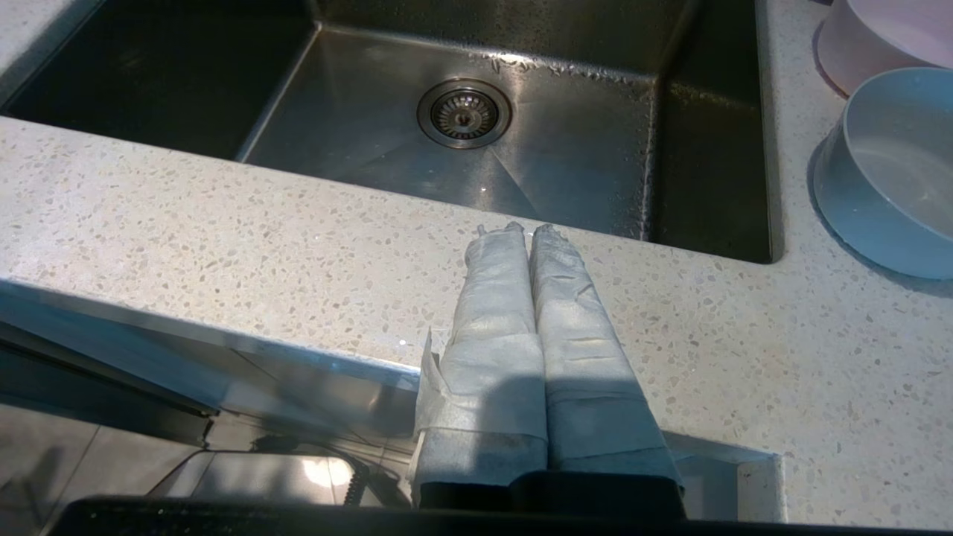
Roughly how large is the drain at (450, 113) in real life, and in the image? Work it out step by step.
True span ~ 11.5 cm
Endpoints: (418, 113), (510, 113)
Span in the image = 510 - 418 = 92 px
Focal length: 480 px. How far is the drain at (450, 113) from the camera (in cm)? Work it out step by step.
Depth = focal length * true span / span in the image = 480 * 11.5 / 92 = 60.0 cm
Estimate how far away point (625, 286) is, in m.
0.24
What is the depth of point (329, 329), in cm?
23.5
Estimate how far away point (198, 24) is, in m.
0.47
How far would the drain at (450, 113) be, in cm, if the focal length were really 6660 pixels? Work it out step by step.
Depth = focal length * true span / span in the image = 6660 * 11.5 / 92 = 832.5 cm
